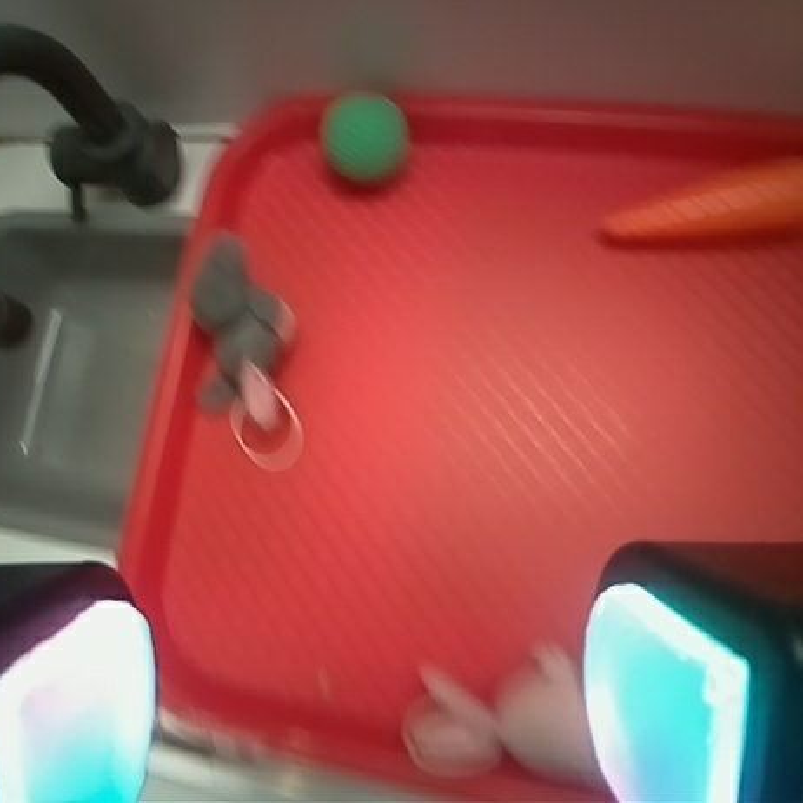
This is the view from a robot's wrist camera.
How wide does the green ball measure, in inches? Just the number.
=> 1.8
How far apart, point to point, are the green ball at column 365, row 143 and the orange carrot toy at column 776, row 195, in inches? Just the number.
=> 7.7
